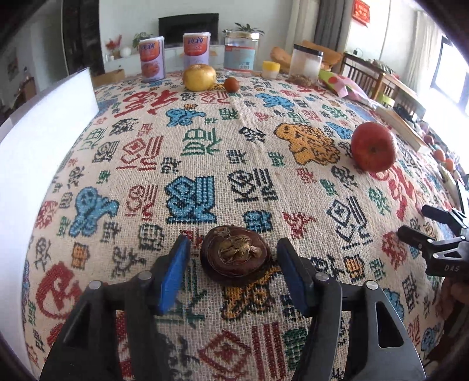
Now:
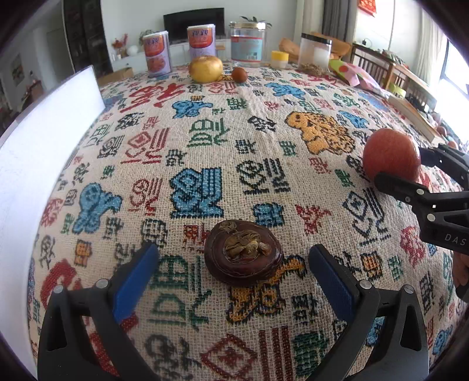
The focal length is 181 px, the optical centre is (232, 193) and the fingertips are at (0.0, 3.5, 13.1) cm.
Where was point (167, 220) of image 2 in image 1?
[163, 225]
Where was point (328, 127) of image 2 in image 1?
[315, 139]
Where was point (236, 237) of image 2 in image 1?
[230, 241]
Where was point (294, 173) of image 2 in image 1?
[282, 182]
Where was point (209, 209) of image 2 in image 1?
[203, 215]
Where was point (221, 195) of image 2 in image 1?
[214, 202]
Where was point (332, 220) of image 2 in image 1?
[317, 226]
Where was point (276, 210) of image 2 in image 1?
[264, 217]
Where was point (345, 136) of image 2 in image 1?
[331, 147]
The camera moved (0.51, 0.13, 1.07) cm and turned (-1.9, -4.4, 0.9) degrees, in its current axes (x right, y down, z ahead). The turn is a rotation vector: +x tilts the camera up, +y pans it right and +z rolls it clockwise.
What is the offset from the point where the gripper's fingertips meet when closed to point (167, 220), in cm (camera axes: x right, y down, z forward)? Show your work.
Match in image 1: (163, 225)
Lens distortion: small
With the camera's turn undone = (163, 225) rotated by (1.9, 4.4, -0.9) degrees = (179, 219)
Disparity in x = 179 - 167 = 12 px
Pixels from centre = 179 - 232 = -53 px
Depth = (focal length · move right - pixels from centre · move ahead) / disparity = (181 · 0.51 - (-53) · 1.07) / 12 = (92.31 - (-56.71)) / 12 = 149.02 / 12 = 12.4 cm
Right of the camera ≈ -4.7 cm
Down from the camera ≈ 1.9 cm
Offset = (right, down, depth) - fingertips = (-4.7, 1.9, 12.4) - (0.0, 3.5, 13.1) = (-4.7, -1.6, -0.7) cm
Would the fingertips close on that exact spot? maybe
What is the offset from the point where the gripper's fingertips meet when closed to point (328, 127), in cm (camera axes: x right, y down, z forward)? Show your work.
Match in image 1: (315, 139)
Lens distortion: too large to triangulate
Estimated depth ≈ 20.4 cm
Right of the camera ≈ 12.7 cm
Down from the camera ≈ -8.7 cm
Offset = (right, down, depth) - fingertips = (12.7, -8.7, 20.4) - (0.0, 3.5, 13.1) = (12.7, -12.2, 7.3) cm
Would the fingertips close on that exact spot? no
